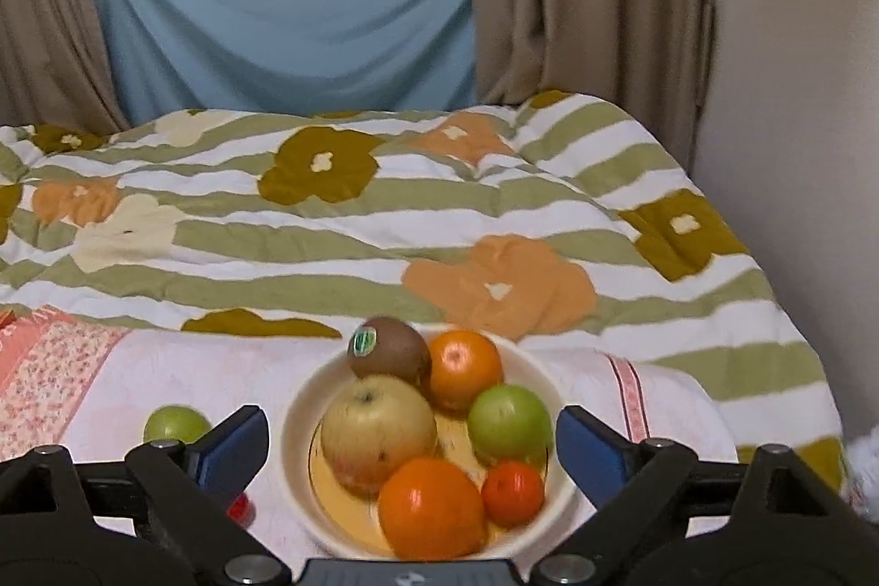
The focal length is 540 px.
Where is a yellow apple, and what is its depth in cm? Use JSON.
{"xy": [377, 425], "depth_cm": 30.4}
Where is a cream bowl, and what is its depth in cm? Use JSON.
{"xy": [297, 420], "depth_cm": 35.6}
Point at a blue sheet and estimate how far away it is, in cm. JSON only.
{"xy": [286, 4], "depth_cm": 136.1}
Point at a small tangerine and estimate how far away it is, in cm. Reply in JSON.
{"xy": [514, 493], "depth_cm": 29.2}
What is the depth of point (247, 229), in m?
0.914
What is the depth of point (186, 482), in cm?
7.8
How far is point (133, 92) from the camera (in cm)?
150.0
